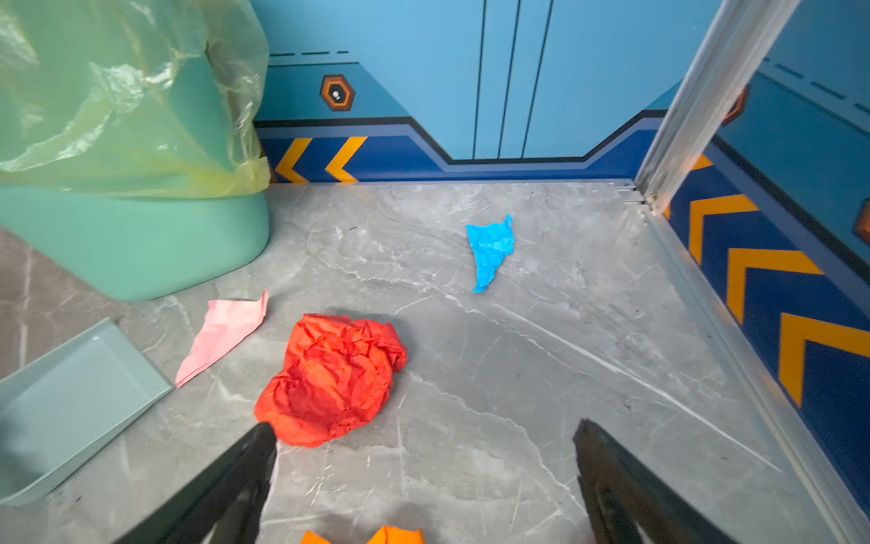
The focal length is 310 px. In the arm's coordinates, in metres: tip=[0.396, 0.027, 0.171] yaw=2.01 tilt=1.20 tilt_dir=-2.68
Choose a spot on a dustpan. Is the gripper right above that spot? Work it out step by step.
Dustpan: pixel (79, 393)
Spot straight below the gripper: (434, 503)
Error right in the image ~ -0.318 m
Error up in the image ~ 0.078 m
Image right, in the arm's axes = (cos(yaw), sin(yaw)) = (cos(2.01), sin(2.01)) = (-0.425, 0.905)
Image up, in the arm's axes = (-sin(yaw), cos(yaw)) = (-0.905, -0.425)
Move = error right * image right + error up * image up = -0.318 * (-0.425, 0.905) + 0.078 * (-0.905, -0.425) = (0.065, -0.321) m
Target = tip + move = (0.396, 0.027) + (0.065, -0.321) = (0.461, -0.294) m
Length of the move = sqrt(0.065**2 + (-0.321)**2) = 0.328 m
Lined up (within 0.02 m)? 0.328 >= 0.02, so no
